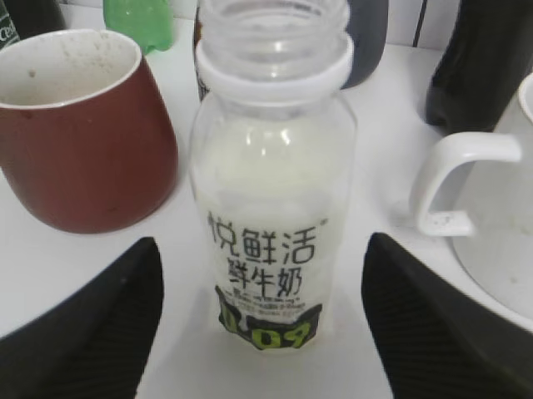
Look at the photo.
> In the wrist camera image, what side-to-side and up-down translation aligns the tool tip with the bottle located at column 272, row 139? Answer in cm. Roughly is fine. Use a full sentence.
The lateral and vertical move bringing the gripper in line with the bottle located at column 272, row 139 is 0 cm right and 4 cm up.
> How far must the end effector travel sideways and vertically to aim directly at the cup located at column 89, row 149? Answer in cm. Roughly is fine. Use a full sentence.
The sideways and vertical offset from the gripper's axis to the cup located at column 89, row 149 is 8 cm left and 1 cm up.
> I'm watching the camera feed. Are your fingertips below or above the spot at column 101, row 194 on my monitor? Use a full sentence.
The fingertips appear below the spot at column 101, row 194 in the picture.
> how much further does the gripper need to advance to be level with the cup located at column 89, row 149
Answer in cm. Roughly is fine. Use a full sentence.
Along the tool axis, the cup located at column 89, row 149 sits beyond the tool tip by 8 cm.
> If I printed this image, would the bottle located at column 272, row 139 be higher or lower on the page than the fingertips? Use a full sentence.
In the image, the bottle located at column 272, row 139 appears higher than the fingertips.
